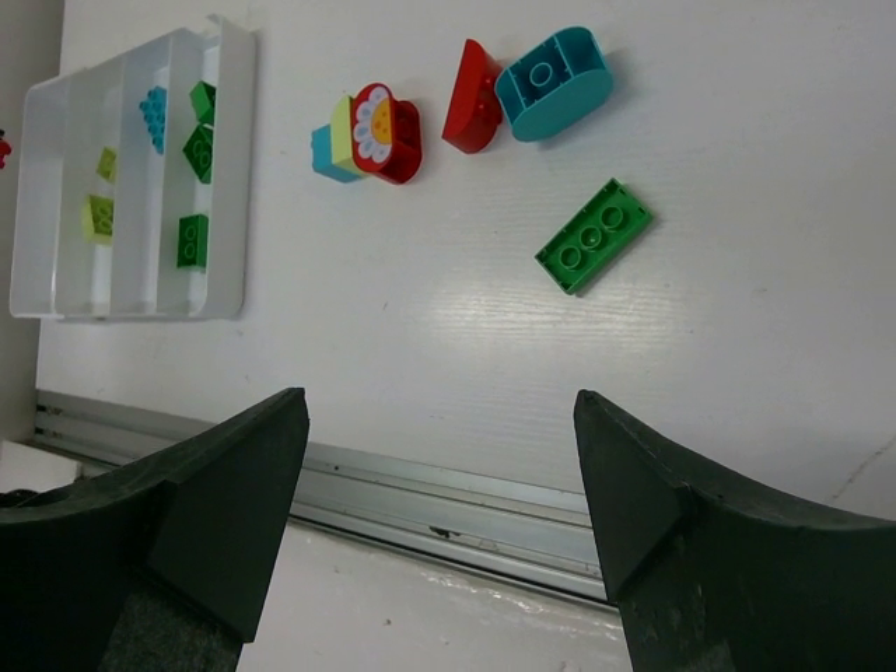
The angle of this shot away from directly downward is 32°.
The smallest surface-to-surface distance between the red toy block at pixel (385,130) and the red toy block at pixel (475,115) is 1.5 inches.
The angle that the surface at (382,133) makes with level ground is 1°.
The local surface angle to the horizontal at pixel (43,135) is 77°.
